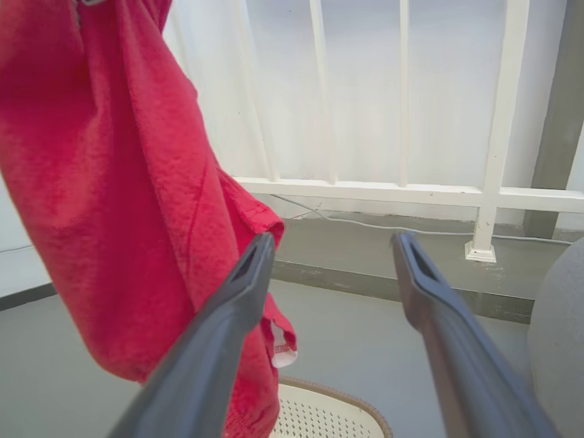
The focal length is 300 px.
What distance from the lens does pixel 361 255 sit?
0.839 metres

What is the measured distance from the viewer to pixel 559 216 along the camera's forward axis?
762 millimetres

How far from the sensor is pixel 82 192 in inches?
5.35

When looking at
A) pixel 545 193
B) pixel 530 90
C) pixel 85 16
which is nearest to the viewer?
pixel 85 16

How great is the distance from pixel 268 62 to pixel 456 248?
0.847 metres

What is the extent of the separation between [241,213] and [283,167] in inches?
40.47

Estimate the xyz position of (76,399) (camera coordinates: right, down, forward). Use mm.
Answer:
(-465, 392, 670)

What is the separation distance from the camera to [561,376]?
32.2 centimetres

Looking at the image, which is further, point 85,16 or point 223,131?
point 223,131

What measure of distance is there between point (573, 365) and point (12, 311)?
1406mm

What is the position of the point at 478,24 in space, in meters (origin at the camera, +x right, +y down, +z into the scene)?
(0.480, -0.505, 0.706)

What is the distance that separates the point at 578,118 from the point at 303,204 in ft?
2.742

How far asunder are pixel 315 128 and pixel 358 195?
369 millimetres

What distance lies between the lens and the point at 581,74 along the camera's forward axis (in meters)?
0.608

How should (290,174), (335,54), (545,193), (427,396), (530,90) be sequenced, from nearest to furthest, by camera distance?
1. (427,396)
2. (545,193)
3. (530,90)
4. (335,54)
5. (290,174)

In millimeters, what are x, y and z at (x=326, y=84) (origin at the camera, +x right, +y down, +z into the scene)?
(87, -332, 723)

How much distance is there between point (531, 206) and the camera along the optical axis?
621 millimetres

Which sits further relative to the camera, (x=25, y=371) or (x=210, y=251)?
(x=25, y=371)

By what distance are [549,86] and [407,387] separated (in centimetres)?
83.6

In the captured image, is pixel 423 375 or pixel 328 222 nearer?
pixel 423 375

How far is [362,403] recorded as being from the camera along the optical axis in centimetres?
41.9

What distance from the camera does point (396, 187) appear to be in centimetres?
75.7

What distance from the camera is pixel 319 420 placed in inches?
18.69
